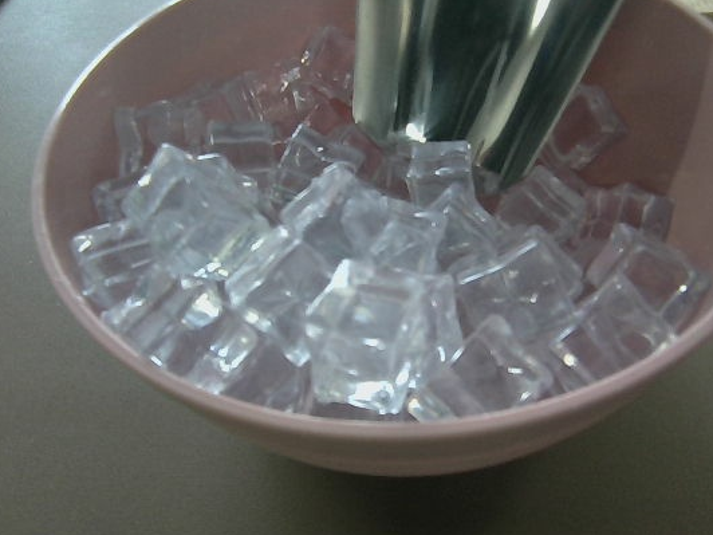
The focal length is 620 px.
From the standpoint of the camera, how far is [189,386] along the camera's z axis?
0.127m

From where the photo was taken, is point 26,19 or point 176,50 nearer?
point 176,50

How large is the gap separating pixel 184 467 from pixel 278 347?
0.300 ft

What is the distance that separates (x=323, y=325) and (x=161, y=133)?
10.1 cm

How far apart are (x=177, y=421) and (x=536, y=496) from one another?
129mm

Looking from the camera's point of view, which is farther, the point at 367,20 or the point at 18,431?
the point at 18,431

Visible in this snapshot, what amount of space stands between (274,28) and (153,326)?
0.135 meters

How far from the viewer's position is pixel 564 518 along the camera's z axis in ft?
0.640

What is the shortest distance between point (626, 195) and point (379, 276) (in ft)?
0.322

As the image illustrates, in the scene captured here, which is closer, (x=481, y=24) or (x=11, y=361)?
(x=481, y=24)

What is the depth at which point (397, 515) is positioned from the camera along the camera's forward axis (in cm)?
20.0

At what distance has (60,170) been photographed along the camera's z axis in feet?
0.581

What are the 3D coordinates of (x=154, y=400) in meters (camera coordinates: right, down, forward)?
(-0.076, 0.050, 0.236)

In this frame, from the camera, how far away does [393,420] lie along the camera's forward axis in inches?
5.45

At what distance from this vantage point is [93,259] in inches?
6.48

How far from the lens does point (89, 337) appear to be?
256 mm

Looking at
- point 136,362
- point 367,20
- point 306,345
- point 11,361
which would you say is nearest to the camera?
point 136,362

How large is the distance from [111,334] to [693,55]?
7.43 inches

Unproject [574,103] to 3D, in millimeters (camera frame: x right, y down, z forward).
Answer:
(81, -61, 232)

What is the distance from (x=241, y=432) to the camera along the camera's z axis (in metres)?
0.139

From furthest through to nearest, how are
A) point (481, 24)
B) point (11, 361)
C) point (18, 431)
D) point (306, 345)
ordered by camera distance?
point (11, 361)
point (18, 431)
point (481, 24)
point (306, 345)

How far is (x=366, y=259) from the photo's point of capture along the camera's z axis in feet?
0.569

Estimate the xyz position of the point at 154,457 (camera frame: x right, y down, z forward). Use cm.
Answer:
(-7.1, 6.7, 22.1)
